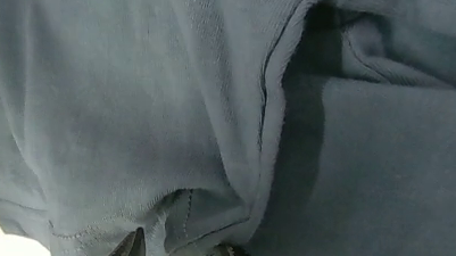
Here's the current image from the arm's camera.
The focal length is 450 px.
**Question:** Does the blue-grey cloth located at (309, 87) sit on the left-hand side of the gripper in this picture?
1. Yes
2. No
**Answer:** 2

